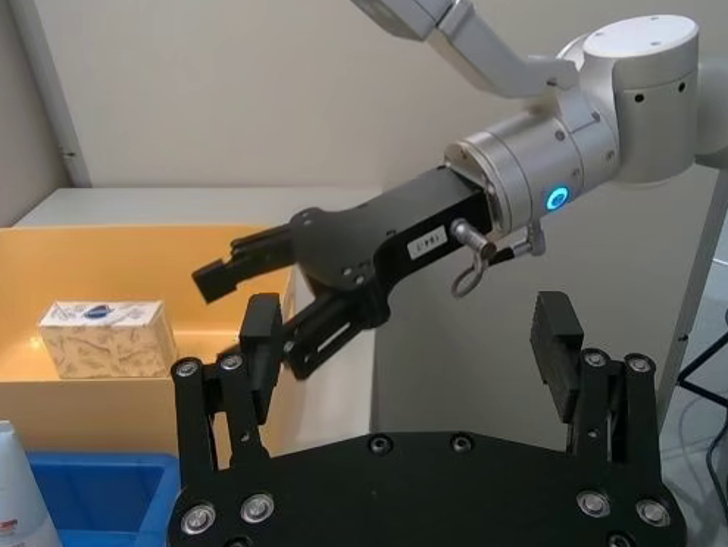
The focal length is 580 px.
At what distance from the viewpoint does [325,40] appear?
0.687m

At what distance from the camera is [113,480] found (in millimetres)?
362

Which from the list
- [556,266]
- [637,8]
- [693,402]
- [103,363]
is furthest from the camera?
[693,402]

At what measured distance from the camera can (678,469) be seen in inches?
47.71

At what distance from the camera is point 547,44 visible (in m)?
0.687

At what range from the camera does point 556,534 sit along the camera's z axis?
109 millimetres

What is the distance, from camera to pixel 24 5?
0.684 metres

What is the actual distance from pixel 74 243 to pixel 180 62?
33.0 cm

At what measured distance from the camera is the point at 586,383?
14.7 cm

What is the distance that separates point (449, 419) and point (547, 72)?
0.860 metres

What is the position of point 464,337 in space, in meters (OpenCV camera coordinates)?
(0.165, 0.104, 0.952)

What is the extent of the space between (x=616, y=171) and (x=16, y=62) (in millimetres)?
725

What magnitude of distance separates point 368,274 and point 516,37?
0.549 meters

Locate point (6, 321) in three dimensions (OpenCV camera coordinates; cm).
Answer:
(-30.0, 4.0, 49.6)

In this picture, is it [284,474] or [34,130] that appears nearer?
[284,474]

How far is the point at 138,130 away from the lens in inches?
30.40

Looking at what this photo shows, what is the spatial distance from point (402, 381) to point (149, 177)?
0.525m

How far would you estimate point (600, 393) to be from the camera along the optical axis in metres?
0.145

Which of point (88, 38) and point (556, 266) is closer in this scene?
point (88, 38)

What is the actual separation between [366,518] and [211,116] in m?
0.715

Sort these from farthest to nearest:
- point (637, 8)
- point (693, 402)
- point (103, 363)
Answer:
point (693, 402), point (637, 8), point (103, 363)

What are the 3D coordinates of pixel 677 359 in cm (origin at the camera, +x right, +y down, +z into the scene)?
(53.9, 14.8, 97.5)

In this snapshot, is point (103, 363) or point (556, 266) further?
point (556, 266)
